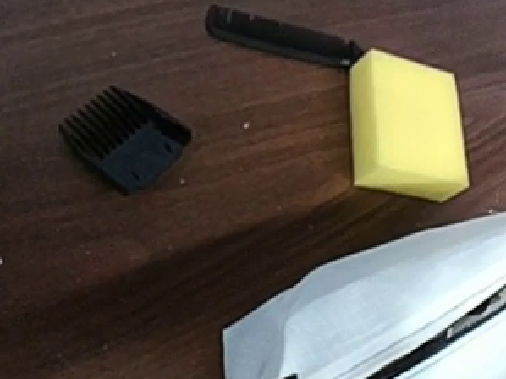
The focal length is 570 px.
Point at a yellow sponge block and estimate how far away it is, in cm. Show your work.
Location: (405, 104)
Endpoints: (405, 60), (411, 195)
Size in the image = sqrt((411 - 405)^2 + (195 - 60)^2) = 135 px
True size: about 8.9 cm
Depth = focal length * true size / size in the image = 570 * 8.9 / 135 = 37.6 cm
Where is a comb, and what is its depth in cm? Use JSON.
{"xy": [127, 139], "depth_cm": 29.5}
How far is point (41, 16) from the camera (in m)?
0.310
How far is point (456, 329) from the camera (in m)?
0.226
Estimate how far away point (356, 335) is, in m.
0.208
